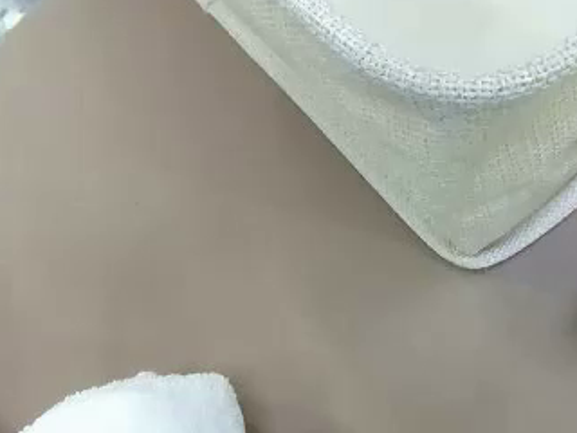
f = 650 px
1. Would the table at 116,237 be more than 70 cm from the camera in this shot? Reply YES or NO.
NO
2. In three-dimensional space, how far apart are the table at 116,237 and the spot at pixel 125,287?
2.4 cm
3. Quick one: depth of the spot at pixel 543,197?
21.1 cm
4. quick q: the spot at pixel 556,304 under 40 cm from the cam? Reply YES or NO.
YES
5. The spot at pixel 352,62 — depth?
12.0 cm
6. Which is farther away in this picture, the spot at pixel 38,147 or the spot at pixel 541,376?
the spot at pixel 38,147
7. Please determine how far apart the spot at pixel 352,62 and the spot at pixel 556,304 are.
15.3 cm
8. Distance of the spot at pixel 125,287 from the lens?
28.2 cm
